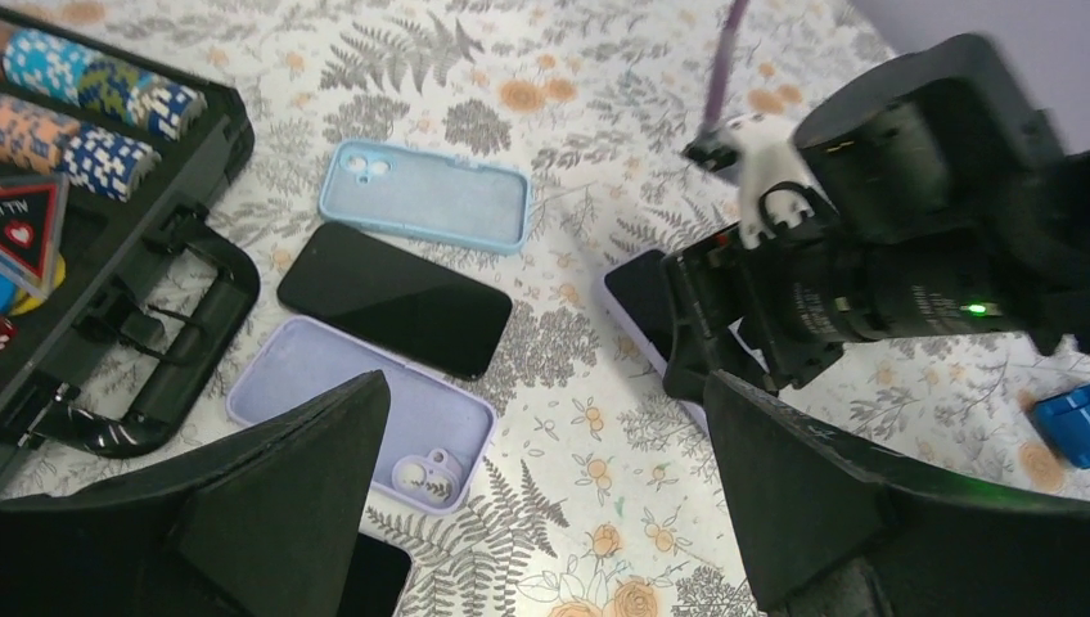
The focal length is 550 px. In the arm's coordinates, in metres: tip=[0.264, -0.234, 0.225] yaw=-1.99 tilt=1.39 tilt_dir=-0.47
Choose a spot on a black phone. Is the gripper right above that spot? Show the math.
Black phone: at (391, 298)
Spot straight below the gripper: (462, 514)
Offset right in the image ≈ -0.058 m
Offset up in the image ≈ 0.135 m
Image right, in the arm's axes = (cos(yaw), sin(yaw)) = (cos(-1.99), sin(-1.99)) = (-0.407, -0.913)
Image up, in the arm's axes = (-sin(yaw), cos(yaw)) = (0.913, -0.407)
Move = offset right * image right + offset up * image up = -0.058 * (-0.407, -0.913) + 0.135 * (0.913, -0.407) = (0.147, -0.002) m
New position = tip + move = (0.264, -0.234) + (0.147, -0.002) = (0.411, -0.236) m
Distance to move = sqrt(0.147^2 + (-0.002)^2) = 0.147 m
Lined up (within 0.02 m)? 0.147 >= 0.02, so no
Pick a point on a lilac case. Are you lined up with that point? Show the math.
Lilac case: at (441, 424)
Spot straight below the gripper: (462, 514)
Offset right in the image ≈ -0.017 m
Offset up in the image ≈ 0.053 m
Image right, in the arm's axes = (cos(yaw), sin(yaw)) = (cos(-1.99), sin(-1.99)) = (-0.407, -0.913)
Image up, in the arm's axes = (-sin(yaw), cos(yaw)) = (0.913, -0.407)
Move = offset right * image right + offset up * image up = -0.017 * (-0.407, -0.913) + 0.053 * (0.913, -0.407) = (0.055, -0.006) m
New position = tip + move = (0.264, -0.234) + (0.055, -0.006) = (0.319, -0.240) m
Distance to move = sqrt(0.055^2 + (-0.006)^2) = 0.055 m
Lined up (within 0.02 m)? 0.055 >= 0.02, so no
